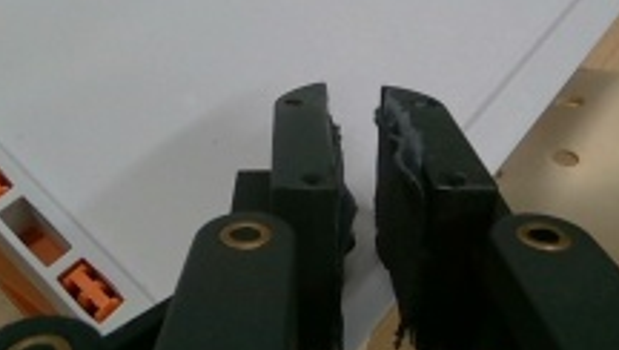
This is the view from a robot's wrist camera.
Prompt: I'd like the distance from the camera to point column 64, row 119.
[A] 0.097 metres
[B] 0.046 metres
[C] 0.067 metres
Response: [A]

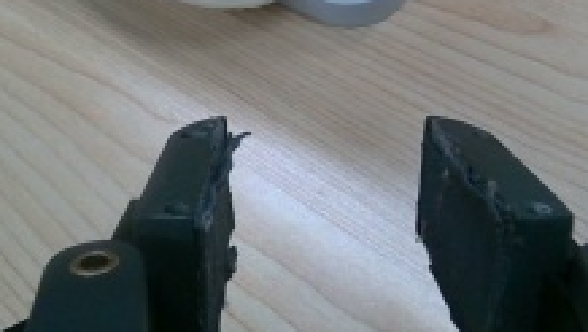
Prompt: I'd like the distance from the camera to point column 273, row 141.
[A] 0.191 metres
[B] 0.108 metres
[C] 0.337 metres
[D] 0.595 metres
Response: [A]

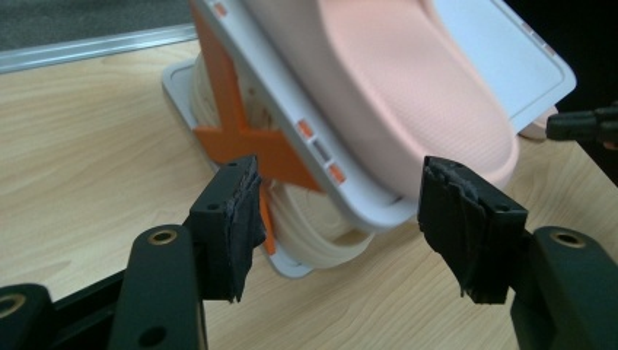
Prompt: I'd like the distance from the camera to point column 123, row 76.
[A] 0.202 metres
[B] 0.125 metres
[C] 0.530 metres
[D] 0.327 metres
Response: [D]

